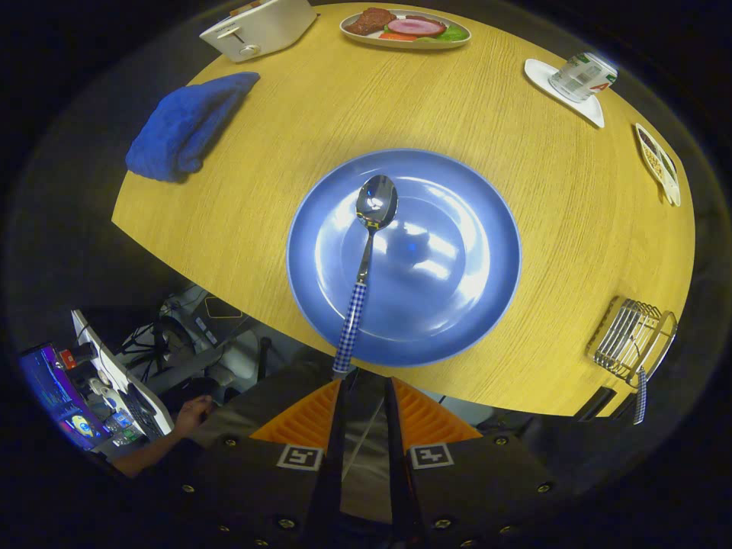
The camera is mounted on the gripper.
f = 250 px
distance from the tabletop at (x=562, y=198) to the spot at pixel (x=489, y=422)? Round it.
1.33 m

Give me the depth of the blue plate at (x=486, y=305). Round it.
0.21 m

How far away does the spoon at (x=364, y=255) sit from the point where this was shot? Round it.
0.22 m

How much is the distance from the spot at pixel (x=346, y=271) to the blue plate at (x=486, y=305)? Round it.
0.14 m

